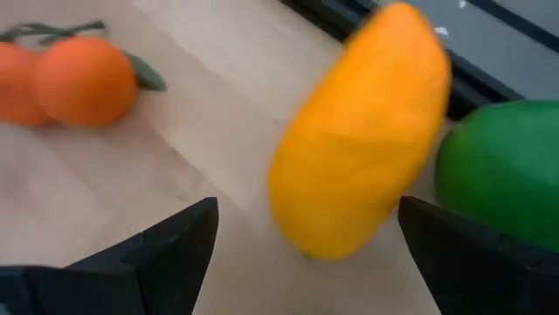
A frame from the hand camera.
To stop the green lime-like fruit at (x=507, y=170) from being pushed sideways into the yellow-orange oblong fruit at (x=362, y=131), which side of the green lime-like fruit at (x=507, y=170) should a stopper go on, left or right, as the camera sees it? left
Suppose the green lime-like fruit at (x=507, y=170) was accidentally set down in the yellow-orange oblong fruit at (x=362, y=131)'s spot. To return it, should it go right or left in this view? right
